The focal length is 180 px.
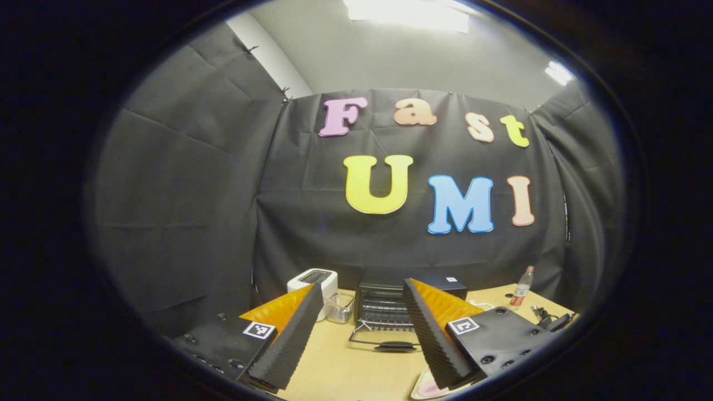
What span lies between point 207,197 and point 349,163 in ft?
2.401

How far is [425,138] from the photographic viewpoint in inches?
34.64

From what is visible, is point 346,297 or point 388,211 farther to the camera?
point 388,211

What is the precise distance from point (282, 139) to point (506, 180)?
4.620 feet

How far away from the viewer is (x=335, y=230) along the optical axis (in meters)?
0.857

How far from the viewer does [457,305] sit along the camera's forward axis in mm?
86

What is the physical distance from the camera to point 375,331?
17.62 inches

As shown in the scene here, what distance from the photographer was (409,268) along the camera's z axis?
0.689 meters

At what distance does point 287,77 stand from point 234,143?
169.7cm

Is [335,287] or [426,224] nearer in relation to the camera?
[335,287]

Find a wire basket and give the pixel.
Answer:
[340,307]

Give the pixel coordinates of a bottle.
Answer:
[521,287]

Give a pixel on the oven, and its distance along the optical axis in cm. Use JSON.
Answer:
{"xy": [390, 301], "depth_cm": 55.2}

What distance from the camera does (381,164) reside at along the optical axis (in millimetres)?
888

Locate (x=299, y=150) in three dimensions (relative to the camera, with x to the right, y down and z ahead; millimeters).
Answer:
(-349, -371, 991)

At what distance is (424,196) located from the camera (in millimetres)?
817

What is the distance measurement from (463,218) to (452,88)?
6.942 feet

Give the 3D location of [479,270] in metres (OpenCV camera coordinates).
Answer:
(0.616, 0.377, 0.684)

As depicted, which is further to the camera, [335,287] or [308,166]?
[308,166]

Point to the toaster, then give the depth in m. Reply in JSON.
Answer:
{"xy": [313, 278], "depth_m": 0.580}

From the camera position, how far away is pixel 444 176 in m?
0.821
